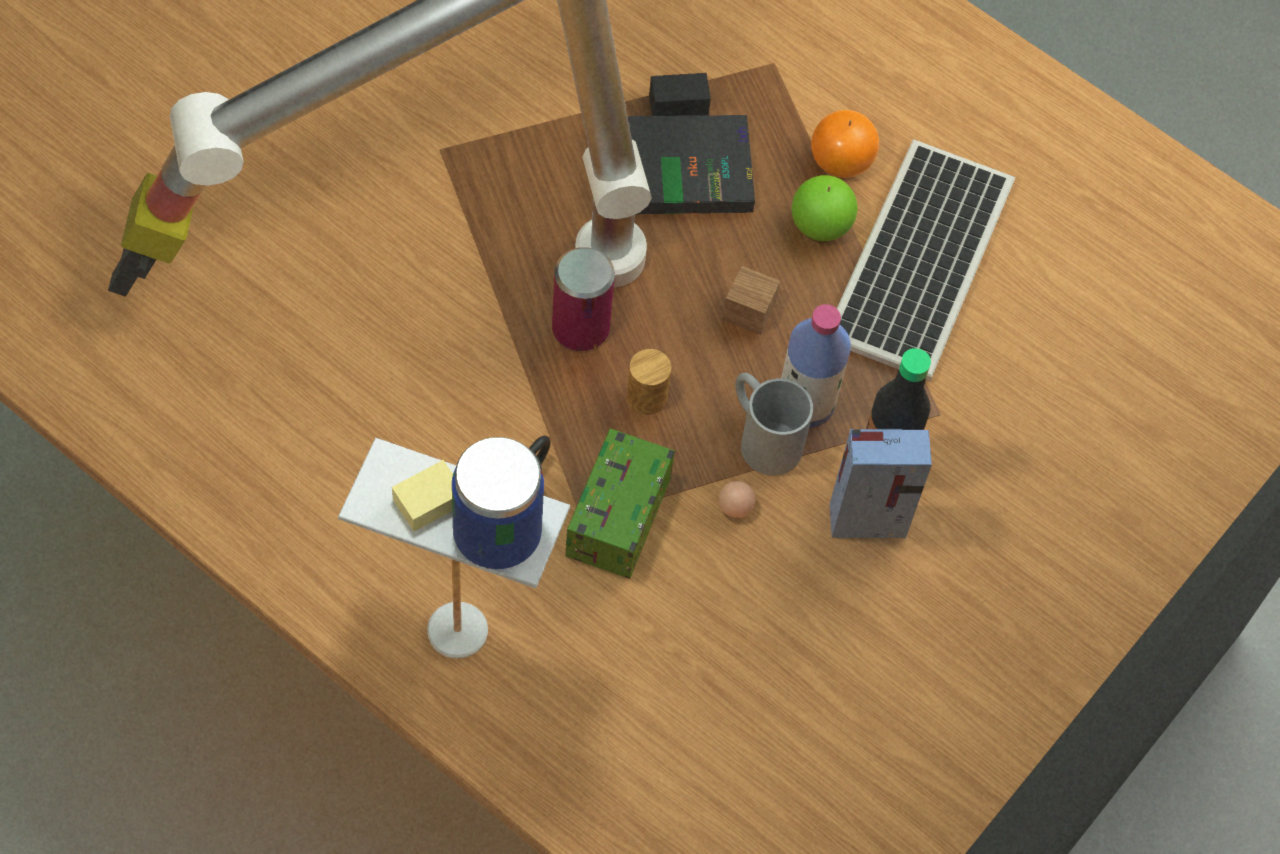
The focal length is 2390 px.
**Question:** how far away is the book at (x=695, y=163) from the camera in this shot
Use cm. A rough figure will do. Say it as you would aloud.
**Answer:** Two hundred eighty centimetres

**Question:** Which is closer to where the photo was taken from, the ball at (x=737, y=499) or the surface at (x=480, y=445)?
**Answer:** The surface at (x=480, y=445)

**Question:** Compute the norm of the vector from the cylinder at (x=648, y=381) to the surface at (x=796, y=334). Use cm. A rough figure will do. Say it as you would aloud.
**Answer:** Seventeen centimetres

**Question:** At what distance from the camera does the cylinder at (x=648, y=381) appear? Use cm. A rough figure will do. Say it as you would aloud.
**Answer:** Two hundred sixty centimetres

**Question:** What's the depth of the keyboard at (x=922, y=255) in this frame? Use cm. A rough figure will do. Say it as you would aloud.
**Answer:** Two hundred seventy-seven centimetres

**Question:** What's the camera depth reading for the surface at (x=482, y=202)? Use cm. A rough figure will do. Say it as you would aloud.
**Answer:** Two hundred seventy-nine centimetres

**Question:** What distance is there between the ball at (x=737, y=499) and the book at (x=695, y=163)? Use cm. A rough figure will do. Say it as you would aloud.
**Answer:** Forty-five centimetres

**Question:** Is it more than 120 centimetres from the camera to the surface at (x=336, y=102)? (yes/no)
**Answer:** Yes

